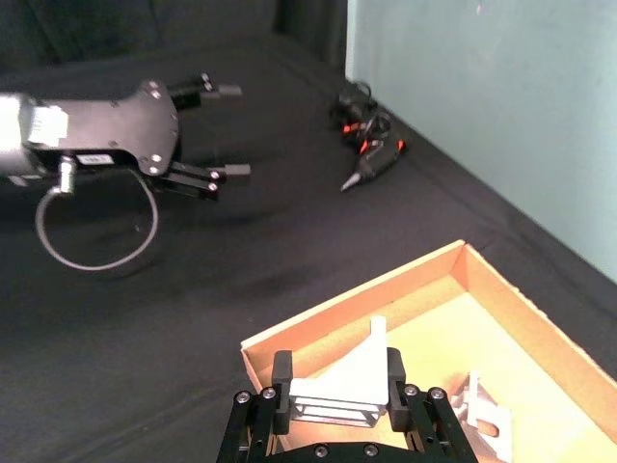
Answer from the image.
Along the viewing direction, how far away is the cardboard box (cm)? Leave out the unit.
31.3
